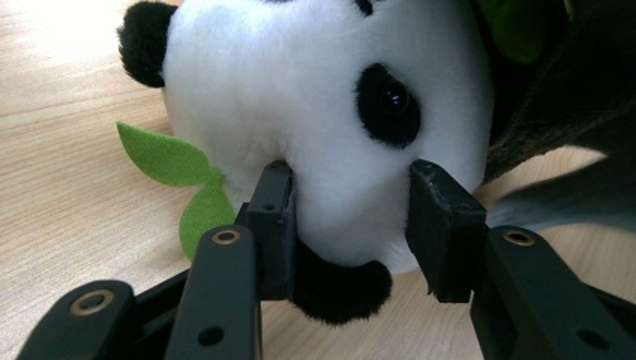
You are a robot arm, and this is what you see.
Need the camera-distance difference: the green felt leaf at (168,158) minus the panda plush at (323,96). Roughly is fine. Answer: 3 centimeters
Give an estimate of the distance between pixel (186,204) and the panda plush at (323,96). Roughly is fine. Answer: 8 centimeters
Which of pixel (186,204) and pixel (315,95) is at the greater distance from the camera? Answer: Pixel (186,204)
